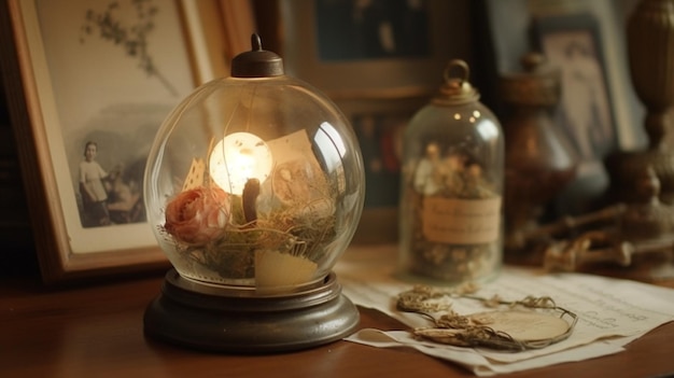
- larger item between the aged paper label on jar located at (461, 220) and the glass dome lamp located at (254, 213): glass dome lamp
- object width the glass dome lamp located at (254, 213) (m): 0.15
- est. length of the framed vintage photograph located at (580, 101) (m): 0.17
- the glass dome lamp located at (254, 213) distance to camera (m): 1.06
